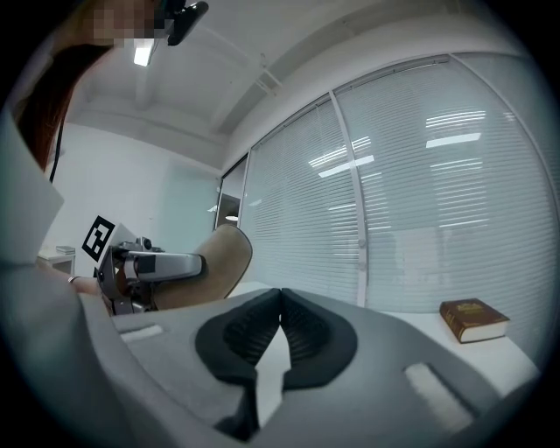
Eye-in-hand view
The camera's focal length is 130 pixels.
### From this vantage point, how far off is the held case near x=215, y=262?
153 mm.

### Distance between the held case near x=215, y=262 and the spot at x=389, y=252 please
614 mm.

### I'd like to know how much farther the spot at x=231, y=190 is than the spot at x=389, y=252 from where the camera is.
1809 mm.

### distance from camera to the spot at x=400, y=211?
442 mm.

